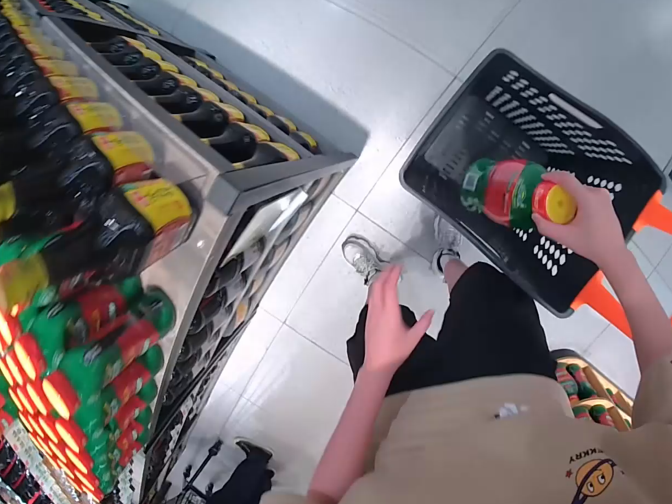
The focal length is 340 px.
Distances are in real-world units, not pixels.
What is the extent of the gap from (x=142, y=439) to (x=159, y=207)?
0.631m

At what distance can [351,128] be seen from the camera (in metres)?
1.169

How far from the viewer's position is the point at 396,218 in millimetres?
1251

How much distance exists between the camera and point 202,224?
405mm

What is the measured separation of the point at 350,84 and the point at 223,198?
3.074 ft

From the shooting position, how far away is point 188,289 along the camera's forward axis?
1.469 feet

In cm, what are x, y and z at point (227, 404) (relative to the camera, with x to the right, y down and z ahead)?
(-71.6, 92.9, 187.4)

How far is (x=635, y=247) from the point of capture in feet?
3.392

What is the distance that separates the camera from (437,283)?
1.193 m

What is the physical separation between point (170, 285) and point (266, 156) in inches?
11.83

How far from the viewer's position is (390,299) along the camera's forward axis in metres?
0.440

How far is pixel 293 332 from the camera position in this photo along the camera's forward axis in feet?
5.008

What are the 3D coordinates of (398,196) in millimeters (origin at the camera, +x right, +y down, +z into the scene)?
(229, -206, 1229)

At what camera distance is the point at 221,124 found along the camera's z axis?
23.94 inches

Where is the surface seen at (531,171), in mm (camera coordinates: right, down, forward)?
(239, -103, 360)
